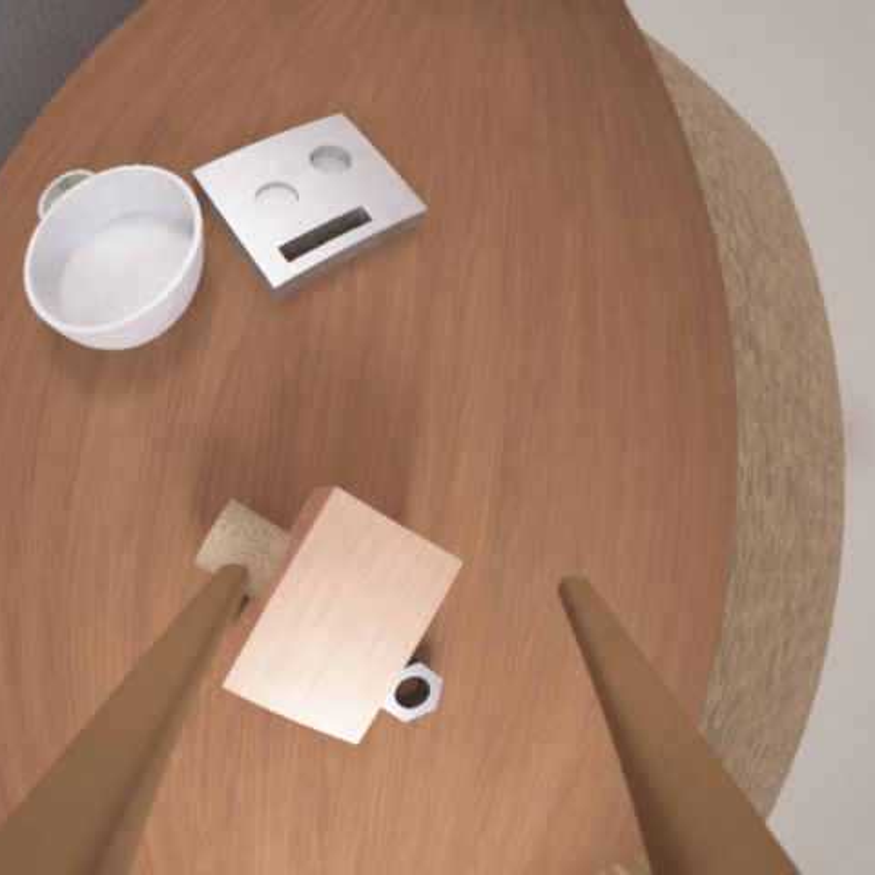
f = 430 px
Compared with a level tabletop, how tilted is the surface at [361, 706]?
~0 deg
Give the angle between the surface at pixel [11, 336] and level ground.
~0 deg
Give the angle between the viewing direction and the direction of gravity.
~23 deg
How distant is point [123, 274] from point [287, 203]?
~5in
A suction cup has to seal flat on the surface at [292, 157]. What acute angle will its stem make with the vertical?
~0 deg
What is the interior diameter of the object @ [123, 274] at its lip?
~4in
